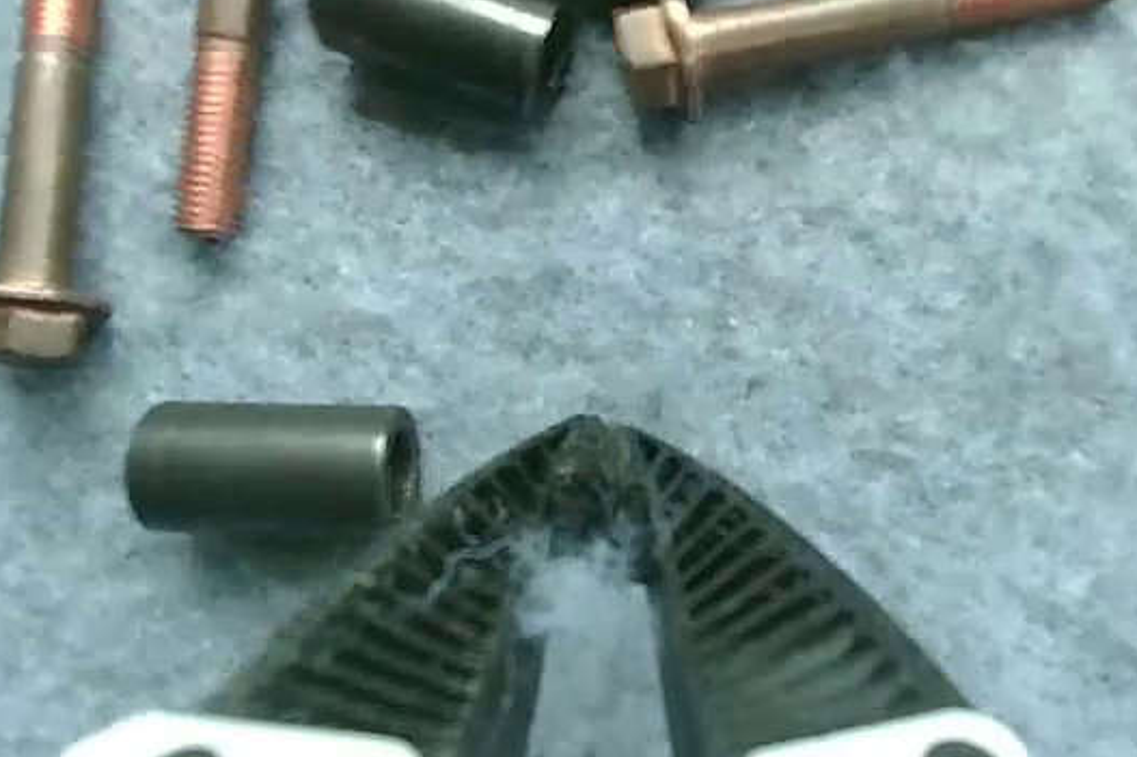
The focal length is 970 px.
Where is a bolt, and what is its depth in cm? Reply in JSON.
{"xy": [682, 54], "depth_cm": 13.2}
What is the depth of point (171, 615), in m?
0.14
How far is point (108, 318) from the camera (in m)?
0.14
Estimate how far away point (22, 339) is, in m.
0.13
